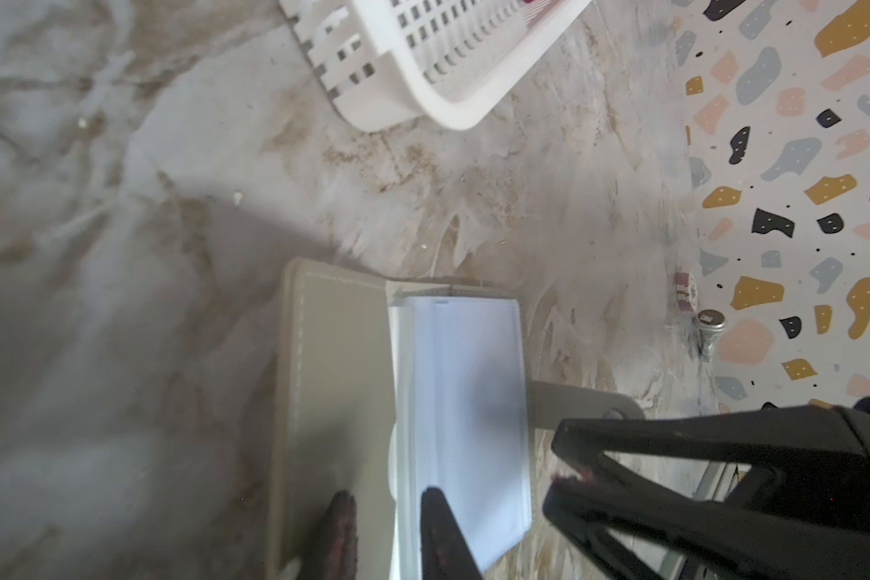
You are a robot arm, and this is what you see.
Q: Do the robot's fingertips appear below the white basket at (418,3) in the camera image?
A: Yes.
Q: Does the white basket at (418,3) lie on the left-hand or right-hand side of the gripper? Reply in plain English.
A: To reach the white basket at (418,3), the hand has to go right.
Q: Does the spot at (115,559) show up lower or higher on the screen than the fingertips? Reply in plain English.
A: In the photo, the spot at (115,559) appears lower than the fingertips.
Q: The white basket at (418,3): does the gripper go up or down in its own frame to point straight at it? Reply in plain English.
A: In the gripper frame, the vertical direction toward the white basket at (418,3) is up.
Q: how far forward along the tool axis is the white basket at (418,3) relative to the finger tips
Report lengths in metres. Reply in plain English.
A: Measured along the approach axis, the fingertips are short of the white basket at (418,3) by 0.129 metres.
